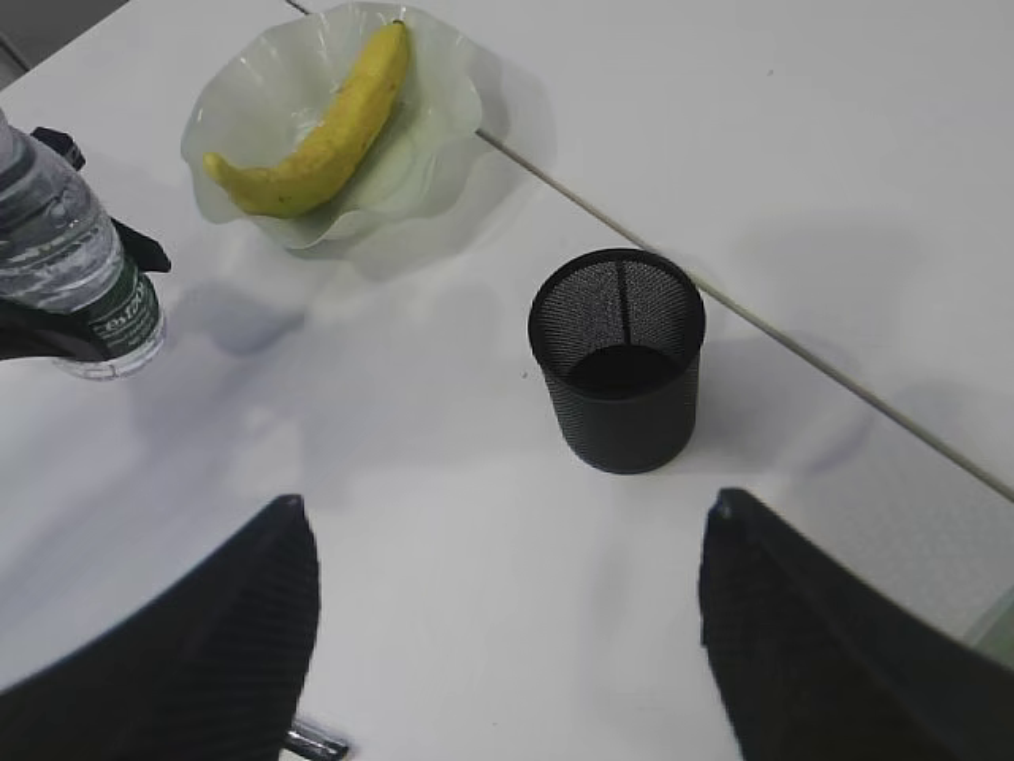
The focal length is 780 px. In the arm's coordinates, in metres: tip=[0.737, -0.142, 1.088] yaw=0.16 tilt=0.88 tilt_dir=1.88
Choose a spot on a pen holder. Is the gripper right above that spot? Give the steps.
Pen holder: pixel (618, 357)
Where the gripper would land: (598, 656)
Offset right in the picture ≈ 0.022 m
Offset up in the picture ≈ 0.165 m
Picture right, in the arm's axes = (cos(yaw), sin(yaw)) = (cos(0.16), sin(0.16)) = (0.987, 0.159)
Picture up, in the arm's axes = (-sin(yaw), cos(yaw)) = (-0.159, 0.987)
Move = offset right · picture right + offset up · picture up = 0.022 · (0.987, 0.159) + 0.165 · (-0.159, 0.987) = (-0.005, 0.166) m
Target = tip + move = (0.737, -0.142) + (-0.005, 0.166) = (0.732, 0.024) m
Length of the move = √((-0.005)² + 0.166²) = 0.166 m
Lined up (within 0.02 m)? 0.166 ≥ 0.02, so no
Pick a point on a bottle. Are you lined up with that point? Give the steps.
Bottle: pixel (72, 262)
Where the gripper would land: (598, 656)
Offset right in the picture ≈ -0.216 m
Offset up in the picture ≈ 0.160 m
Picture right, in the arm's axes = (cos(yaw), sin(yaw)) = (cos(0.16), sin(0.16)) = (0.987, 0.159)
Picture up, in the arm's axes = (-sin(yaw), cos(yaw)) = (-0.159, 0.987)
Move = offset right · picture right + offset up · picture up = -0.216 · (0.987, 0.159) + 0.160 · (-0.159, 0.987) = (-0.239, 0.124) m
Target = tip + move = (0.737, -0.142) + (-0.239, 0.124) = (0.498, -0.018) m
Length of the move = √((-0.239)² + 0.124²) = 0.269 m
Lined up (within 0.02 m)? 0.269 ≥ 0.02, so no
